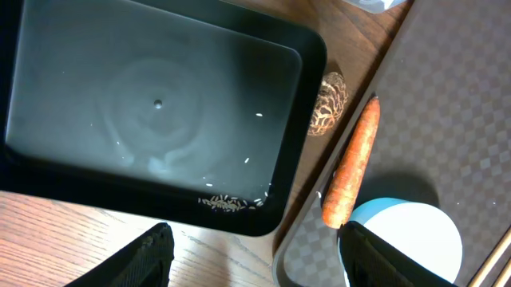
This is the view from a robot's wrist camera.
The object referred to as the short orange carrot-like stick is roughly 14.1 centimeters long.
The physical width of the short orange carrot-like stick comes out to 2.4 centimeters.
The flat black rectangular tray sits 23.0 centimeters from the camera.
